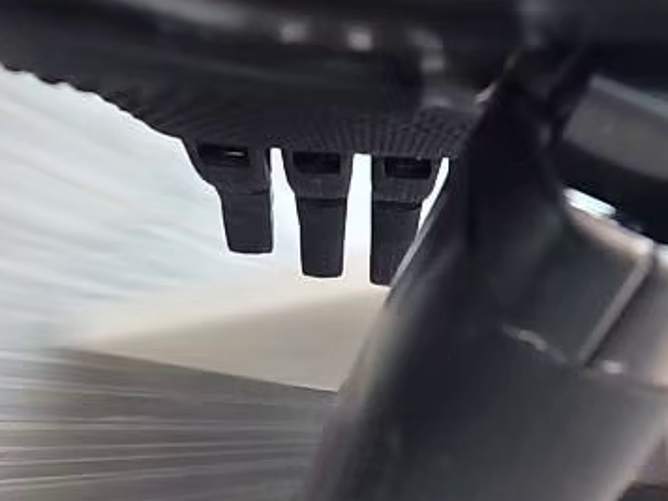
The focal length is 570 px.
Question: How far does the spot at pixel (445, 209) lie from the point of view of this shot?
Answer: 6.3 centimeters

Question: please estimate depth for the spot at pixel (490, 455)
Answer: 6.4 centimeters

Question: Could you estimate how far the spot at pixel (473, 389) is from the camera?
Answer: 6.2 centimeters

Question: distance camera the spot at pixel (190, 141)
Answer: 8.7 centimeters

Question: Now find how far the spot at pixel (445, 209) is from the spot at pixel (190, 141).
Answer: 4.2 centimeters

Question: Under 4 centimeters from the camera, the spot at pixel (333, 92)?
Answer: no

